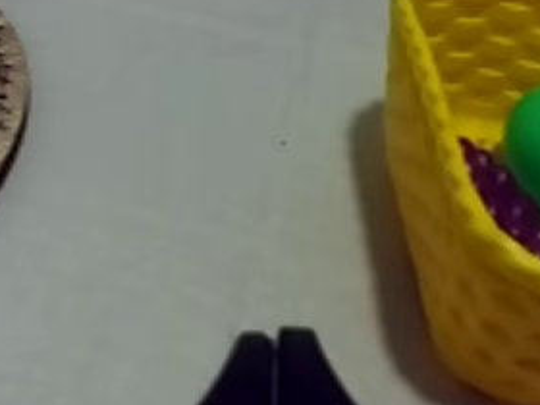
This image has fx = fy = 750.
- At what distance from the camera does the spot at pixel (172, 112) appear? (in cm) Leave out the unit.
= 39.7
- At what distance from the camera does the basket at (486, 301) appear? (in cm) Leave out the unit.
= 25.2
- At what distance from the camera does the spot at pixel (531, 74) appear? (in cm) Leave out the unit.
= 41.3
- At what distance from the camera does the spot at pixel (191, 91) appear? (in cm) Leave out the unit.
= 41.2
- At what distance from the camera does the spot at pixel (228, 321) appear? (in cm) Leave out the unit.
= 31.4
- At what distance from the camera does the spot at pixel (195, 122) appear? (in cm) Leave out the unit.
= 39.5
